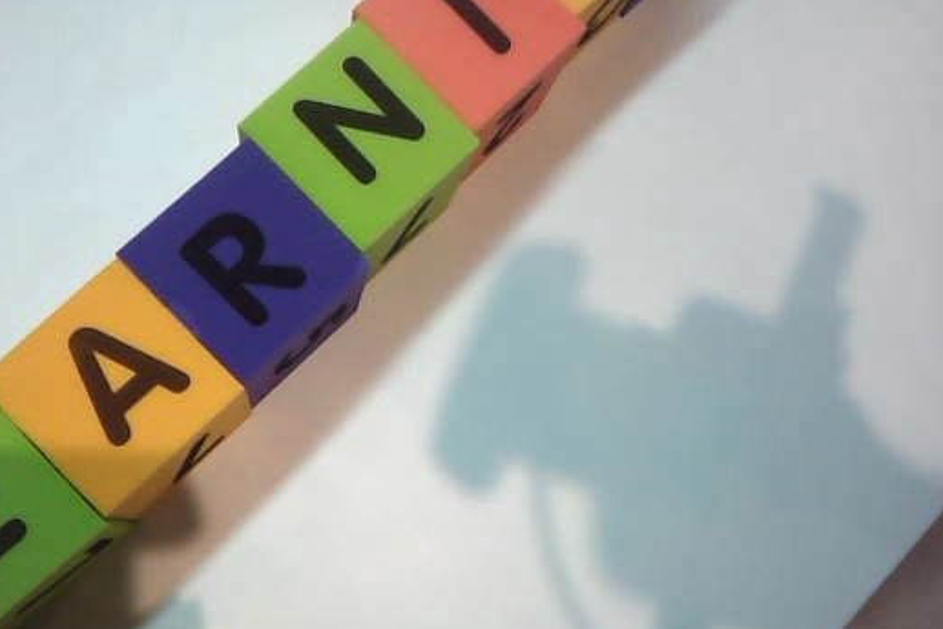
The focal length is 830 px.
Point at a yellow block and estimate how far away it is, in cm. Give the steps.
Position in the image: (112, 385)
Endpoints: (49, 458), (186, 329)
Size in pixels = sqrt((186 - 49)^2 + (458 - 329)^2) = 188 px
Physical size: about 4.4 cm
Distance from the camera = focal length * physical size / size in pixels = 830 * 4.4 / 188 = 19.4 cm
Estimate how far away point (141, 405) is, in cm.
20.0
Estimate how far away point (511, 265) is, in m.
0.293
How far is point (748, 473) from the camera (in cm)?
29.3
